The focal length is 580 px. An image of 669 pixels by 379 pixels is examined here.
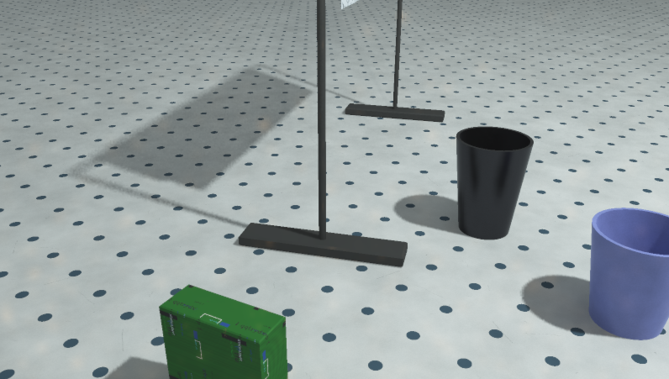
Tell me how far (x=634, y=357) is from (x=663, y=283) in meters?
0.059

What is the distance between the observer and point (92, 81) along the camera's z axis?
114.6 cm

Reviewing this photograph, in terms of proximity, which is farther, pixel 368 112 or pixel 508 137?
pixel 368 112

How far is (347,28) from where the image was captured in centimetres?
174.1

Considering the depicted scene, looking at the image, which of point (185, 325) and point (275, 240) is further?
point (275, 240)

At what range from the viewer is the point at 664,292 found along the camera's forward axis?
0.414m

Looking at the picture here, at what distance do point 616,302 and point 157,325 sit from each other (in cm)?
34.9

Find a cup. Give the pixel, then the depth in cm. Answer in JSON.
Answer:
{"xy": [635, 276], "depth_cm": 41.2}

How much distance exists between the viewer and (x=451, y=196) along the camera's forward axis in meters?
0.672

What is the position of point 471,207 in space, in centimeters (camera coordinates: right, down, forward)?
(13.4, 1.8, 57.0)

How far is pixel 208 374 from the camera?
0.359m

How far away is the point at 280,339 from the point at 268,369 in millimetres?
18

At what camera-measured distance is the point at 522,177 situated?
0.556 metres

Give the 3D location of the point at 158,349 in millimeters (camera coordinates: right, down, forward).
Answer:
(-129, 117, 430)

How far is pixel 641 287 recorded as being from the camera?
414 mm

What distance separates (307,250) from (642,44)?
4.501 ft

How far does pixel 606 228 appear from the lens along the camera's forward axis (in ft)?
1.520

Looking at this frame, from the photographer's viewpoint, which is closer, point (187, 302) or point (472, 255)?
point (187, 302)
